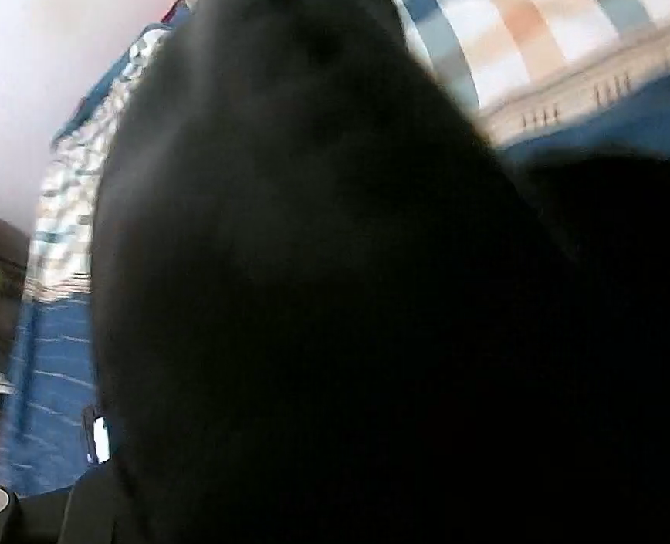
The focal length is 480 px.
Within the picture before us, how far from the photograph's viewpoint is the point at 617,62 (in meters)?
0.177

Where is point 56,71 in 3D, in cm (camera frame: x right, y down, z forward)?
(-72.6, -53.8, 101.9)

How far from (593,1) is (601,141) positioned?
0.082 meters

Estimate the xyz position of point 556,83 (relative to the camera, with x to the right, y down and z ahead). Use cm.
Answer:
(11.1, -8.7, 19.9)

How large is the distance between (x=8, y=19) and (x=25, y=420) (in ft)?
3.132

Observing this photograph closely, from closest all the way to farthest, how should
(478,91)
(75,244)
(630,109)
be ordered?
(630,109), (478,91), (75,244)

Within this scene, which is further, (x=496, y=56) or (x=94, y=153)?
(x=94, y=153)

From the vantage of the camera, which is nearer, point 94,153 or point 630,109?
point 630,109

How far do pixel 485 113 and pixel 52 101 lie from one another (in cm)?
130.6

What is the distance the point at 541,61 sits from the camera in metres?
0.206

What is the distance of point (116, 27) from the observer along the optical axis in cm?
94.2

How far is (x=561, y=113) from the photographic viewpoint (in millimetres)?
194

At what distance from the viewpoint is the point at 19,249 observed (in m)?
1.794

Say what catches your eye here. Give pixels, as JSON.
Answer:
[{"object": "jacket", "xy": [370, 305]}]

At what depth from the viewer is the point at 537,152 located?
0.197 meters

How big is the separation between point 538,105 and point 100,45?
113.8 cm

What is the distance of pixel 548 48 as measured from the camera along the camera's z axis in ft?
0.670

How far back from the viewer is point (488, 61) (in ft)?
0.750
